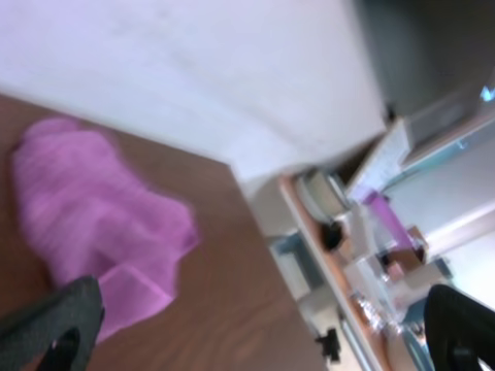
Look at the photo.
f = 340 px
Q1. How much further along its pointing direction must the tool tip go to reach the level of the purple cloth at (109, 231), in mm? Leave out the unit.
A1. 205

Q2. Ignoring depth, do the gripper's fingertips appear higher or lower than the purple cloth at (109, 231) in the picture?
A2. lower

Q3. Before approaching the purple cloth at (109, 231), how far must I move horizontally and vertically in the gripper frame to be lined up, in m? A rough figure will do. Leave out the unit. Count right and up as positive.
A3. -0.15, -0.11

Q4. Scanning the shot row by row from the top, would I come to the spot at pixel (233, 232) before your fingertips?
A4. yes

